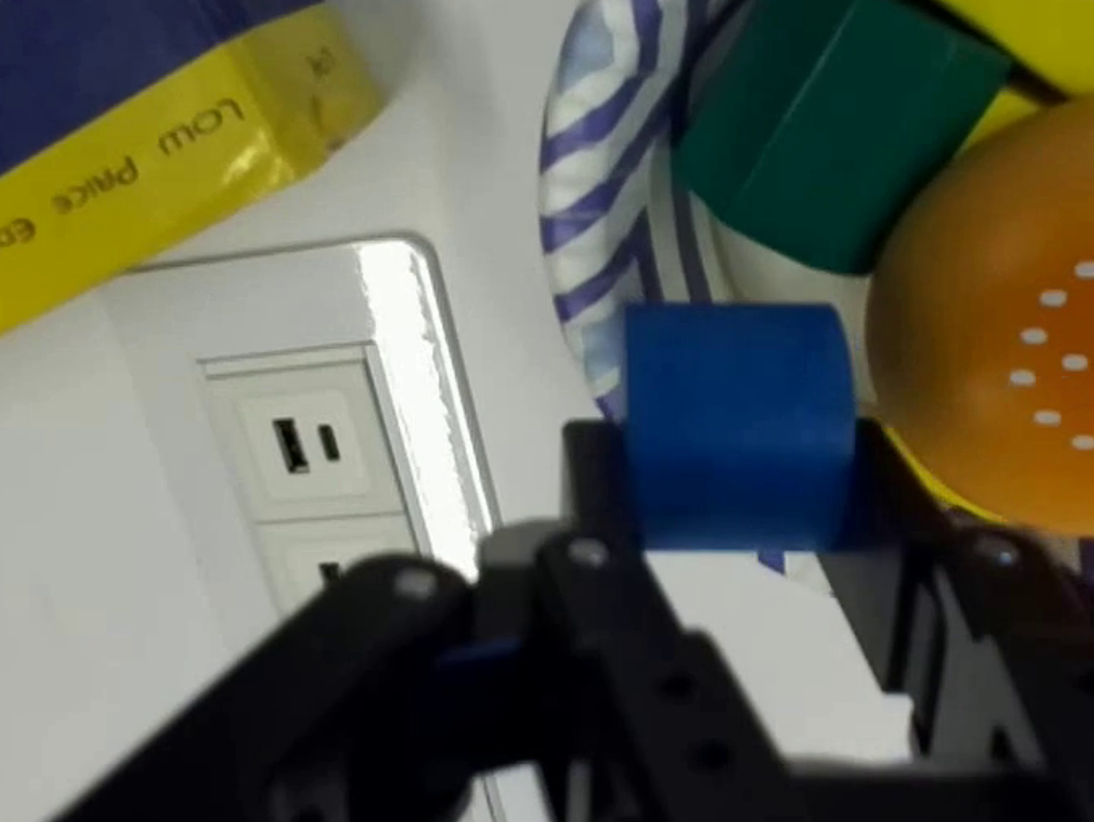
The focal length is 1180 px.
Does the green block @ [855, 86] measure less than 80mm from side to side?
Yep
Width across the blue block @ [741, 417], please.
30mm
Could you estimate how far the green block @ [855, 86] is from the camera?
174mm
